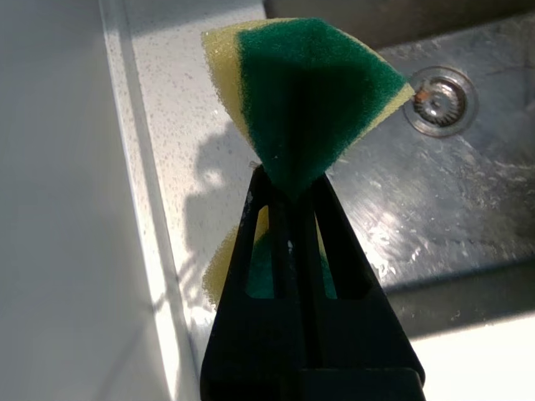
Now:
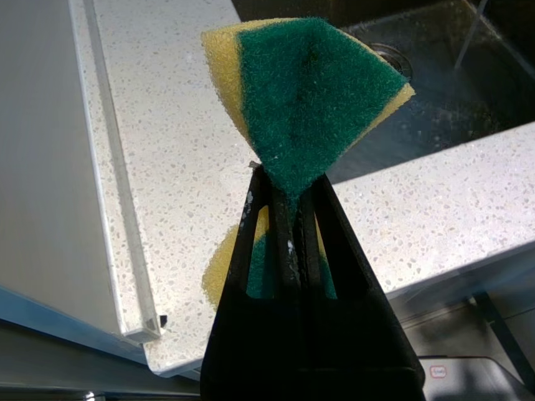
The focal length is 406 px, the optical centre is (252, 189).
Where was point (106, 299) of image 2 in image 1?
out of view
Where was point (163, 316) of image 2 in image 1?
out of view
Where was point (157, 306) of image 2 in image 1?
out of view
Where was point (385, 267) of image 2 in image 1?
out of view
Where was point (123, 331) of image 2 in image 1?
out of view
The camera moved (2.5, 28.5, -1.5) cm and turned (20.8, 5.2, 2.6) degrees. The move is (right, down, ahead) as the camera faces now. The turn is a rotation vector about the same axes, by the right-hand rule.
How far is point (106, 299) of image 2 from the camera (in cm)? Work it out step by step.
Match in image 1: out of view, so can't triangulate
Depth ≈ 25.0 cm
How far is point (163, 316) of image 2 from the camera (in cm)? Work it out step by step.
Match in image 1: out of view, so can't triangulate
Depth ≈ 30.5 cm
